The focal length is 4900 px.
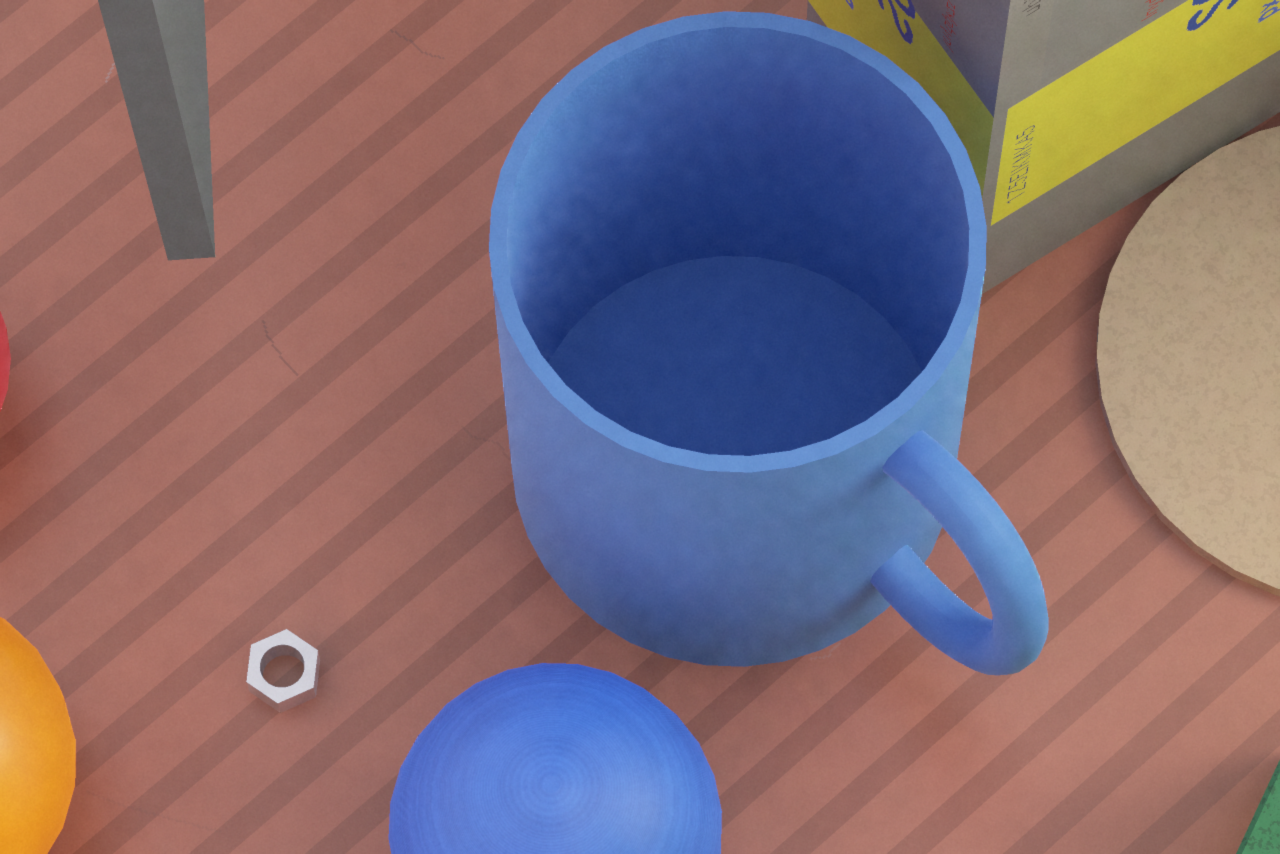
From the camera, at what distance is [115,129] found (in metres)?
0.980

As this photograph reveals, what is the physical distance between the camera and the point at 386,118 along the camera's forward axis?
98.0 centimetres

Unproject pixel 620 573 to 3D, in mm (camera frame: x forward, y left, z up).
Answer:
(905, 4, -27)

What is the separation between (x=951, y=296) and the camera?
0.896m

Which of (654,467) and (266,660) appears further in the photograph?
(266,660)

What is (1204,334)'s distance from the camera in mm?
958

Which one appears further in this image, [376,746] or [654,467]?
[376,746]

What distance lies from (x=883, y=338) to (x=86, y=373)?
156 millimetres

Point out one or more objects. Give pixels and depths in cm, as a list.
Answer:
- mug (750, 322): 96.0 cm

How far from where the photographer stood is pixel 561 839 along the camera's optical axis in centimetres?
86.7

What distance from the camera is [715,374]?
37.66 inches

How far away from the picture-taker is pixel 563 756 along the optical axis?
0.872m

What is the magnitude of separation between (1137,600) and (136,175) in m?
0.216

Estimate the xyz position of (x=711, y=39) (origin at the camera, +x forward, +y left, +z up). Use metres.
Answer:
(0.868, -0.013, 0.069)

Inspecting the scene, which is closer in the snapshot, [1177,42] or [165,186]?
[165,186]

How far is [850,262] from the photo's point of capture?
0.949 metres

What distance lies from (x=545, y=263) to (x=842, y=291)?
7.6cm

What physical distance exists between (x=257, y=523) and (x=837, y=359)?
4.62 inches
